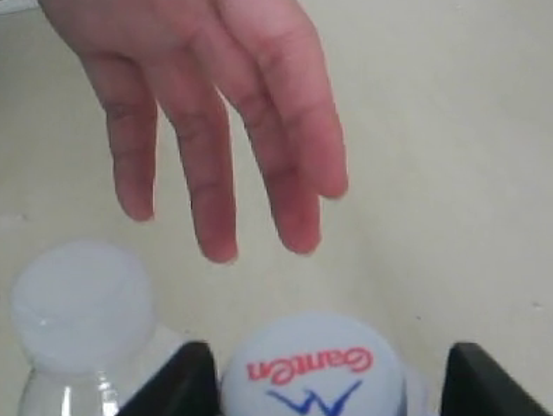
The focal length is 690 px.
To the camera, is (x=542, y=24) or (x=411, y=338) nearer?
(x=411, y=338)

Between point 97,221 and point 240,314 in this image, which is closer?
point 240,314

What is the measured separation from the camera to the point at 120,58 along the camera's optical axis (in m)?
0.250

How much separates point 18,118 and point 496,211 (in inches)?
16.84

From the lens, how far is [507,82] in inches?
24.82

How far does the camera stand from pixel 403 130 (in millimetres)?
583

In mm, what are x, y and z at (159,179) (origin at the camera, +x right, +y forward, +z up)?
(-92, 559, 23)

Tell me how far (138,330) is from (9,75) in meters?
0.612

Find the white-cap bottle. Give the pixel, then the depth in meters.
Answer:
(80, 305), 0.171 meters

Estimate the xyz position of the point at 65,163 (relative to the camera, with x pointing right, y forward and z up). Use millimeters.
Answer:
(-172, 586, 36)

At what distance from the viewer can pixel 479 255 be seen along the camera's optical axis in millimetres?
458

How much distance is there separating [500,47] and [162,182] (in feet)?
1.206

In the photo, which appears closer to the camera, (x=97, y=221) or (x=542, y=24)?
(x=97, y=221)

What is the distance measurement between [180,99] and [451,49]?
499 millimetres

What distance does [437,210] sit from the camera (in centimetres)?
49.7

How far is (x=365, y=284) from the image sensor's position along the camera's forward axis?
0.447 metres

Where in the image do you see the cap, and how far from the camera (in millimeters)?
[313,411], 112 millimeters

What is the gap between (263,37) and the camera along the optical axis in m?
0.226

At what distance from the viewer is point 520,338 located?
40.1 cm
